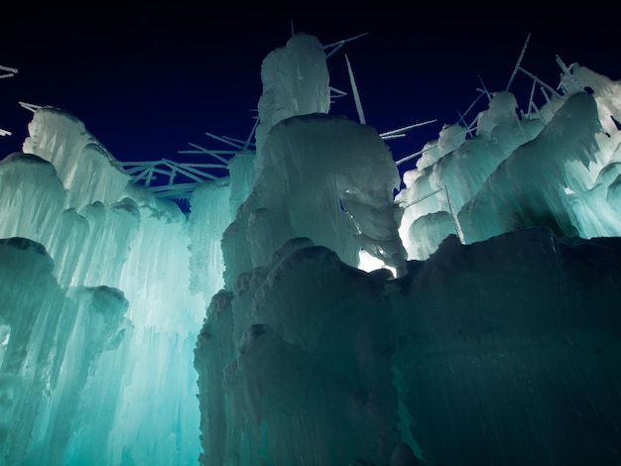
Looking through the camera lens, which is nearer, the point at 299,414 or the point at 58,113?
the point at 299,414

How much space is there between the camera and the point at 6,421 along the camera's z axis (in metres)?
8.65

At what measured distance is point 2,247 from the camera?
873 centimetres

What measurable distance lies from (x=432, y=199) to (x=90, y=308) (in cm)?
1024

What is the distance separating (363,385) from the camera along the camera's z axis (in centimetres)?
539

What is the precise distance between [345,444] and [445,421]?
122cm

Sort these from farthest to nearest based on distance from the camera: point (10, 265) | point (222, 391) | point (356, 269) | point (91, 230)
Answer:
point (91, 230) → point (10, 265) → point (222, 391) → point (356, 269)

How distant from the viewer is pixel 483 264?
17.9 feet

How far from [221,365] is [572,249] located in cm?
562

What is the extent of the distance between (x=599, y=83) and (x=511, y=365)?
11.0m

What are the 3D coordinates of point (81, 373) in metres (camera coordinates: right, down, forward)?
(-5.06, 3.11, 9.88)

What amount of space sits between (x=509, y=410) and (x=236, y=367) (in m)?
3.45

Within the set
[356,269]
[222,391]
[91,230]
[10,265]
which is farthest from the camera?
[91,230]

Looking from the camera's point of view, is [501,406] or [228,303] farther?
[228,303]

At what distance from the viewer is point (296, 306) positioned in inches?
229

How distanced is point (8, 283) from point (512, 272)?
29.5 ft

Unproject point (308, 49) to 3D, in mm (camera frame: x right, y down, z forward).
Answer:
(-58, -4285, 10391)

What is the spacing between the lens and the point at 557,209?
368 inches

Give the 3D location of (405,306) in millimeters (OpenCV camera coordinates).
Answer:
(1248, 974, 5879)

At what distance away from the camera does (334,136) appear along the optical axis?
780 centimetres

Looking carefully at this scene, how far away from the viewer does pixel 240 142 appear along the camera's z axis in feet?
45.1

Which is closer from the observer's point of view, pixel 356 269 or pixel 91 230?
pixel 356 269

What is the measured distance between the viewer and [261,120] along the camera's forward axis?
428 inches
